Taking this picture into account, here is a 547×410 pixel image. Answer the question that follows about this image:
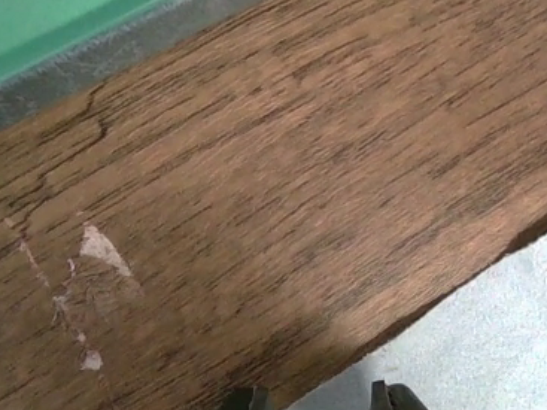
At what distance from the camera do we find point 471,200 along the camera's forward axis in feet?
0.34

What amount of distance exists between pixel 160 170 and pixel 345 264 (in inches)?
1.39

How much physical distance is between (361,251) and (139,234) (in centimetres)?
3.8

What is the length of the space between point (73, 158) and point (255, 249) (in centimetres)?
3.3

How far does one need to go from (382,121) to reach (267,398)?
0.05 meters

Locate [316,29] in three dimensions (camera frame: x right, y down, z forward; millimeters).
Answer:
(8, -31, 103)

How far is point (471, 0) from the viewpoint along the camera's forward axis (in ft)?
0.35

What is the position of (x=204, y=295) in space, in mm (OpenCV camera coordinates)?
(-11, 15, 99)

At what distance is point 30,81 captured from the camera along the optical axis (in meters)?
0.08

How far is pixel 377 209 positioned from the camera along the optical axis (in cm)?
10.2

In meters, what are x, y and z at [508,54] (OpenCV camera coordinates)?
(0.044, -0.028, 0.106)

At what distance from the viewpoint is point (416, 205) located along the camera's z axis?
103 mm

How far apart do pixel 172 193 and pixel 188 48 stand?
25 millimetres

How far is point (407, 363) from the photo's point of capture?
0.330 ft

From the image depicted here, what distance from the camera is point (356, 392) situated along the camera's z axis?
0.10 metres

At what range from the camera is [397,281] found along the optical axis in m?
0.10

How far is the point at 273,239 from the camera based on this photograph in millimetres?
101

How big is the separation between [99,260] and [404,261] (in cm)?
5.2
